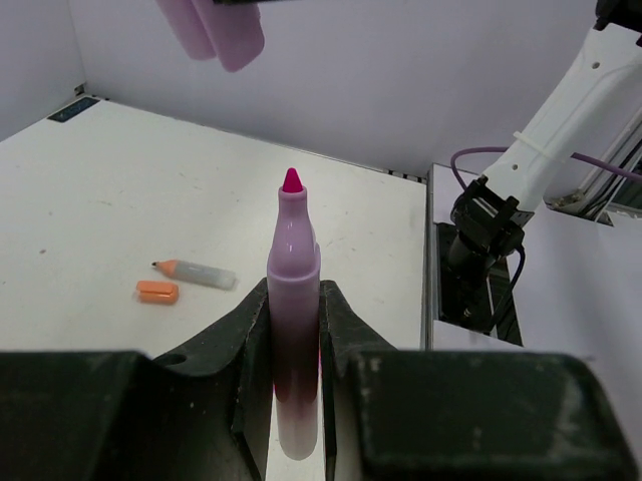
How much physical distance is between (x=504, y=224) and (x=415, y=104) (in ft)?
1.14

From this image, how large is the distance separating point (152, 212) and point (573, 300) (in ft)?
2.09

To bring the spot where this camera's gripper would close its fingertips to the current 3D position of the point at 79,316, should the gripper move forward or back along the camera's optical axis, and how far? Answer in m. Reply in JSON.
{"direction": "forward", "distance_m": 0.281}

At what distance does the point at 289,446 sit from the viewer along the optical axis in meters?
0.14

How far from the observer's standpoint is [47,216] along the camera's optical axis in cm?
52.8

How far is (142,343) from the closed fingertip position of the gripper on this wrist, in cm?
33.6

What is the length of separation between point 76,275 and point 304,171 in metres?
0.40

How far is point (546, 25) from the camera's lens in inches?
23.69

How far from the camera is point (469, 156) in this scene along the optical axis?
2.516 feet

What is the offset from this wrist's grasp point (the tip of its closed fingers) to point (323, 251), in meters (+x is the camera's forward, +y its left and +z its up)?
(0.420, -0.020, 0.007)

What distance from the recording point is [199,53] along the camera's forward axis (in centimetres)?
10.0

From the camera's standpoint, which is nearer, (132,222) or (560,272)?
(132,222)

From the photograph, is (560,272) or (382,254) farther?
(560,272)

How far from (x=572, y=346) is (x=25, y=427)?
627 millimetres

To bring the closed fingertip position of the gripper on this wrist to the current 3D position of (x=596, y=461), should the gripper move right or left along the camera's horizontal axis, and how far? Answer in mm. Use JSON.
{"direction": "right", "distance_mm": 26}

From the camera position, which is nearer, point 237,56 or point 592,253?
point 237,56

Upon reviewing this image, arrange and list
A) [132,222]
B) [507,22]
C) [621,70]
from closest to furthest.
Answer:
[621,70] → [132,222] → [507,22]

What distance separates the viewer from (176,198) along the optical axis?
59.8 cm

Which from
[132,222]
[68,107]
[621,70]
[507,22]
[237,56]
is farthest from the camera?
[68,107]

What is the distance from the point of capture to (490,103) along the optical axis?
693 mm

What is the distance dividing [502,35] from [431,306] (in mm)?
451

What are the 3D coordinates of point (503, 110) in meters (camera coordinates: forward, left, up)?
(0.696, -0.338, 0.238)

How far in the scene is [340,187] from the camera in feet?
2.27

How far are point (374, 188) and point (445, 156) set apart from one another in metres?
0.18

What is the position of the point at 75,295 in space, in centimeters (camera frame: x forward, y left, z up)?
(44.8, 27.3, -5.9)

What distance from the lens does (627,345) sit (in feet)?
1.77

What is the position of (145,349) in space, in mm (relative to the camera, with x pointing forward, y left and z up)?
(416, 178, -112)
